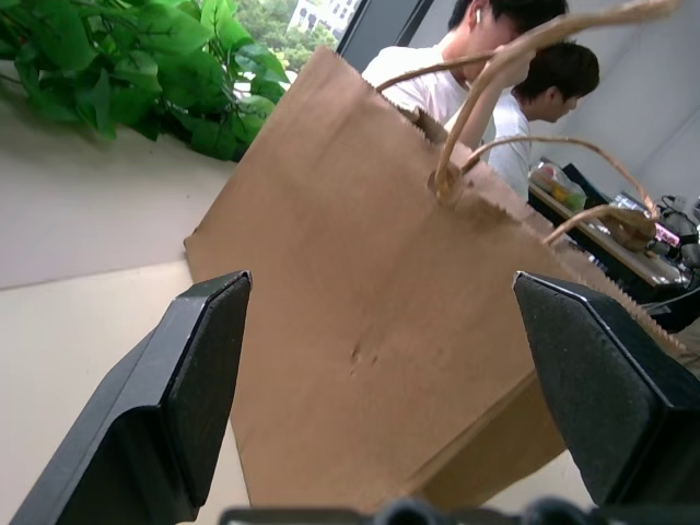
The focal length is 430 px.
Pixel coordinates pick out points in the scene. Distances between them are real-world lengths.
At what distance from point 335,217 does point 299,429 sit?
9.6cm

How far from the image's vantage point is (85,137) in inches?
12.87

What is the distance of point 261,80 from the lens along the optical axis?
445 millimetres

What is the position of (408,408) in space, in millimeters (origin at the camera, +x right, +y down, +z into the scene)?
(20, 52, 158)

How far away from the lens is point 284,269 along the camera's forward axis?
0.712 ft

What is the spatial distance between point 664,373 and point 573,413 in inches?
0.79

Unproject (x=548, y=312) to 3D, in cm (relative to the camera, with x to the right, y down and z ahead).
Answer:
(4.1, 1.0, 9.1)

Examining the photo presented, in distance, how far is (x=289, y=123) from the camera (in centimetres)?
23.9

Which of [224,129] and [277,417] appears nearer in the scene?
[277,417]

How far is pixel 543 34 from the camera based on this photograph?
15.2cm

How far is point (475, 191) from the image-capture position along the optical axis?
162 mm

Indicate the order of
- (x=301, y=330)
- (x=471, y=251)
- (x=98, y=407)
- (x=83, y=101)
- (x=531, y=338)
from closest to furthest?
(x=98, y=407)
(x=531, y=338)
(x=471, y=251)
(x=301, y=330)
(x=83, y=101)

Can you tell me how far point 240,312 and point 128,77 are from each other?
0.33 meters

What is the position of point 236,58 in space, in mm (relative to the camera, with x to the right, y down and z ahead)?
(-121, -213, 435)

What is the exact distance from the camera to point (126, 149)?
0.35 metres

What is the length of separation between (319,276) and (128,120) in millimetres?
273

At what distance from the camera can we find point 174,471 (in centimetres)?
6.5

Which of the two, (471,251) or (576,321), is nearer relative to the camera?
(576,321)

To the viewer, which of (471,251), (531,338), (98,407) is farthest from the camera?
(471,251)

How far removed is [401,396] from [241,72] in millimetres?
395

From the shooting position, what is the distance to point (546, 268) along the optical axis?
13.9 cm

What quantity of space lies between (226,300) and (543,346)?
6.7cm

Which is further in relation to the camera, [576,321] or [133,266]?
[133,266]
